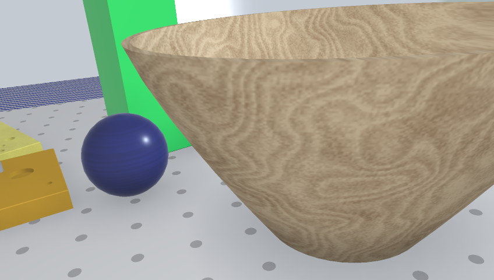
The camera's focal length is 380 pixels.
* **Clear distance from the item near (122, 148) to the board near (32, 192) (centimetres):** 1.4 cm
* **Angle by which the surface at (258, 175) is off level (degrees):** 61 degrees
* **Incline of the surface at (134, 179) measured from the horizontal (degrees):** 76 degrees
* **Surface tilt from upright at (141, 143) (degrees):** 27 degrees
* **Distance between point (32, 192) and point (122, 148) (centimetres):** 7.2 cm
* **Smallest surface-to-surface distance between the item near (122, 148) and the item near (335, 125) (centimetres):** 4.0 cm
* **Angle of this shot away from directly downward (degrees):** 68 degrees
